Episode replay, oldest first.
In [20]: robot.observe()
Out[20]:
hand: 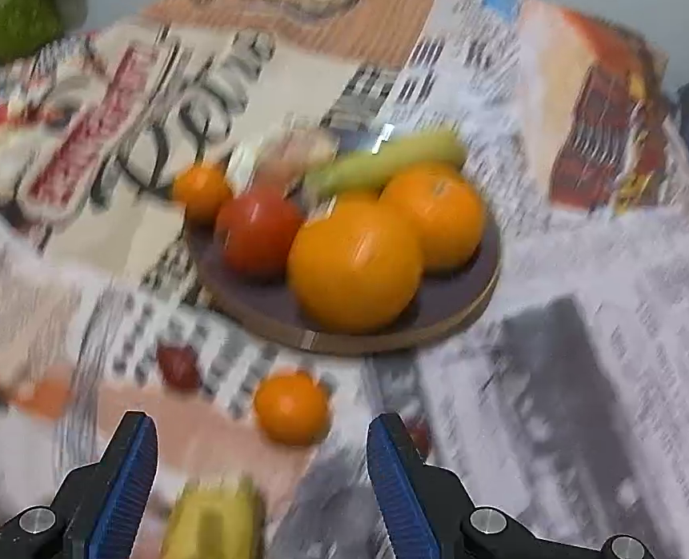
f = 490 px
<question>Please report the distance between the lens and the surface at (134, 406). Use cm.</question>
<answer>22.3</answer>
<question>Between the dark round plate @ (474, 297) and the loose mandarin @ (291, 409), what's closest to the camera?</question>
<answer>loose mandarin</answer>
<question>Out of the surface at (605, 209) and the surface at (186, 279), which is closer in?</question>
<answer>surface at (186, 279)</answer>
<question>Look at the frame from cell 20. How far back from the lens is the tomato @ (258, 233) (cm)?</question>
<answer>24.9</answer>
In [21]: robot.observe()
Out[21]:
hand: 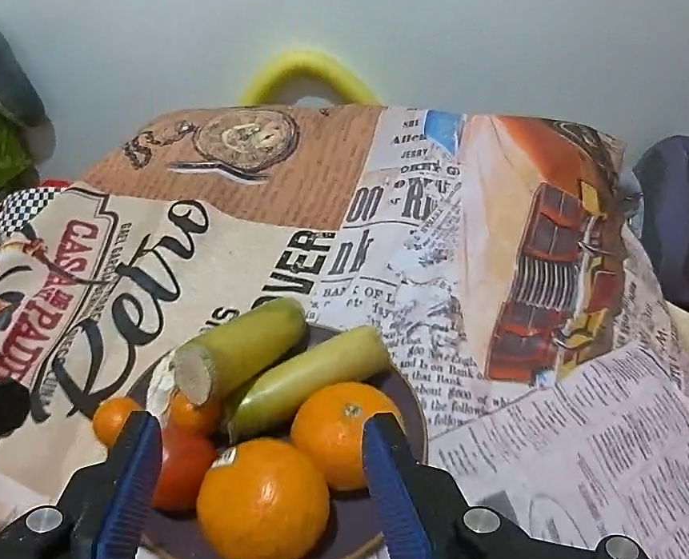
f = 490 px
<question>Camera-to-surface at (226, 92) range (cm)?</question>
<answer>132.8</answer>
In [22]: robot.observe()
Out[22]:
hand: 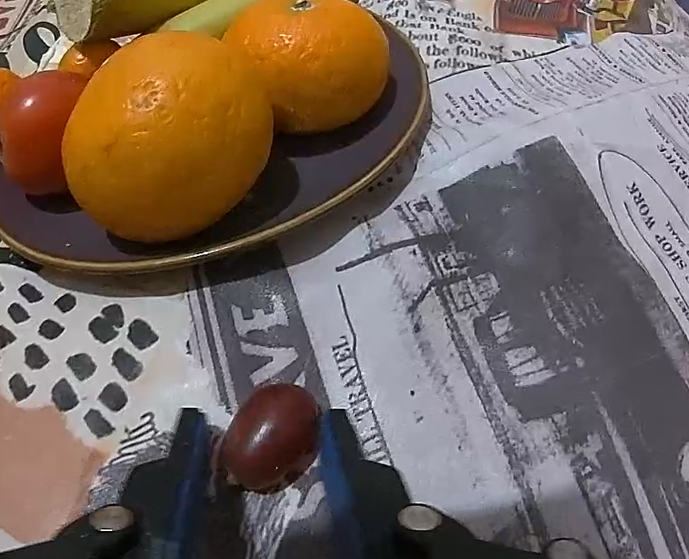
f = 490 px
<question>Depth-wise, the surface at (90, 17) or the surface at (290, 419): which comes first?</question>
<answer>surface at (290, 419)</answer>
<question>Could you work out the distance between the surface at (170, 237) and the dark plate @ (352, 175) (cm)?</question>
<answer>5.9</answer>
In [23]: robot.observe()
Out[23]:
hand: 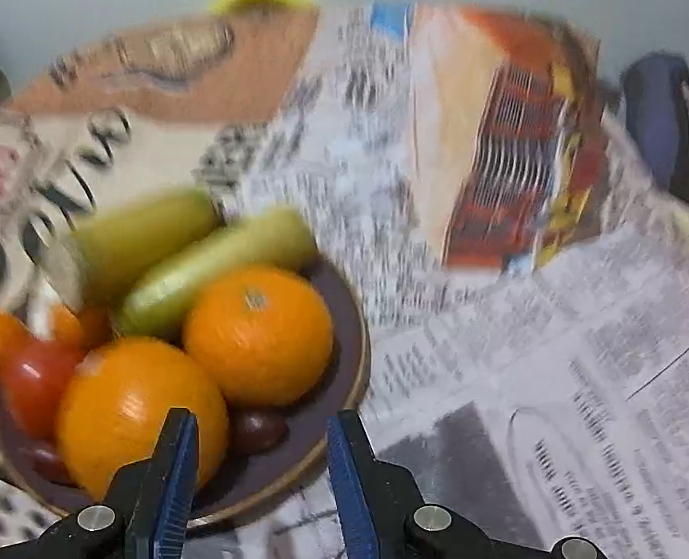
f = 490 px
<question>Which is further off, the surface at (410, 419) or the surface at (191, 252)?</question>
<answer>surface at (191, 252)</answer>
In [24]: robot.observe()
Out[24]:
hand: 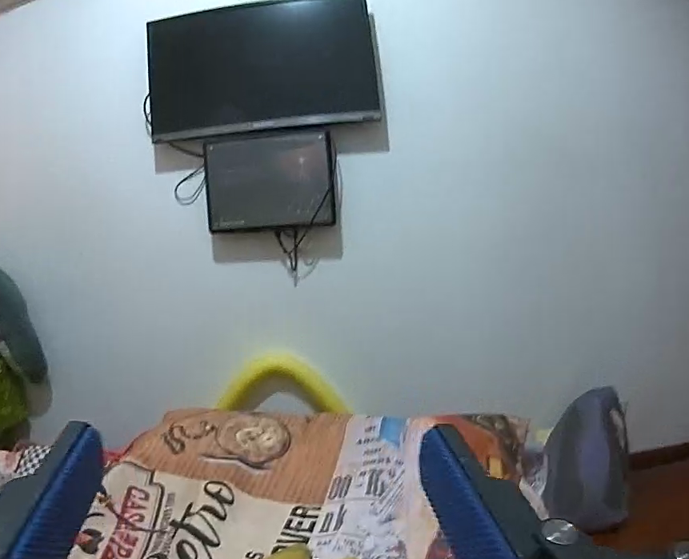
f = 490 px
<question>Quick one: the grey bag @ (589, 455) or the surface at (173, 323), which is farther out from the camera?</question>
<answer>surface at (173, 323)</answer>
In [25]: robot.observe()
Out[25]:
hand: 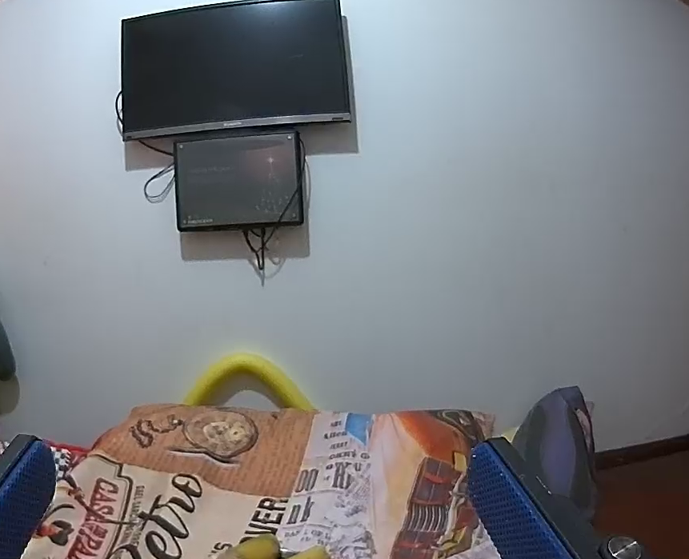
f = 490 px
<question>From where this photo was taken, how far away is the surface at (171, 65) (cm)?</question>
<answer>140.7</answer>
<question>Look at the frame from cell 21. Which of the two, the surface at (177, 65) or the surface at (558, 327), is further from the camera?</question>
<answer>surface at (177, 65)</answer>
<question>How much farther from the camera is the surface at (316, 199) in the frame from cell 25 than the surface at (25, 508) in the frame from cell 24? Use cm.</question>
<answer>148.2</answer>
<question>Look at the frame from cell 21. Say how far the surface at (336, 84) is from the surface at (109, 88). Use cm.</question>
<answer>70.7</answer>
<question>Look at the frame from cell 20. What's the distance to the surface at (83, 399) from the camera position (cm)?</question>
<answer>22.1</answer>
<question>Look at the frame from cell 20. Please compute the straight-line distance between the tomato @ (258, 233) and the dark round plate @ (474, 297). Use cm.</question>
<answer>12.0</answer>
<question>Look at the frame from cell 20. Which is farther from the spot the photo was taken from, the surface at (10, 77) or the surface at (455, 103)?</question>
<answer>surface at (10, 77)</answer>
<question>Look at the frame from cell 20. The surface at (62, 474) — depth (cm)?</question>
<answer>18.9</answer>
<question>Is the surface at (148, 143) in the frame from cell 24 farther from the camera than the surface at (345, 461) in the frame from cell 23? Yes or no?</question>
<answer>Yes.</answer>
